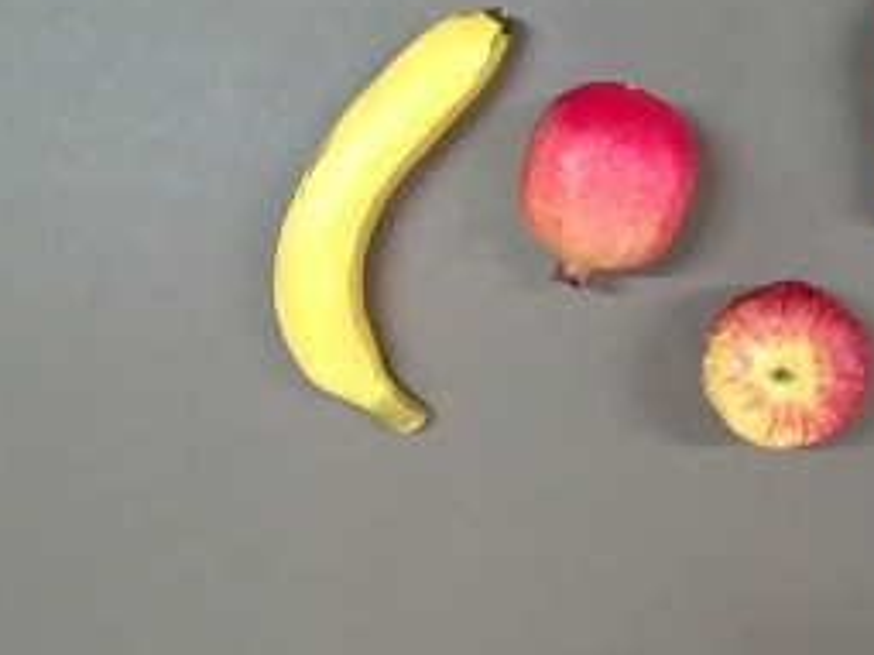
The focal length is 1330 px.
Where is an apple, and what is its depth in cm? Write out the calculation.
Location: (783, 344)
Edge pixels: (704, 363), (872, 363)
Apparent size = 872 - 704 = 168 px
Physical size ≈ 7.0 cm
Depth = focal length · physical size / apparent size = 1330 · 7.0 / 168 = 55.4 cm
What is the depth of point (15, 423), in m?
0.65
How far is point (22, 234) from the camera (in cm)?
63.2
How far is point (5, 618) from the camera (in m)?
0.67
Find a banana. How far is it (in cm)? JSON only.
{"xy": [433, 80], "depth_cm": 57.1}
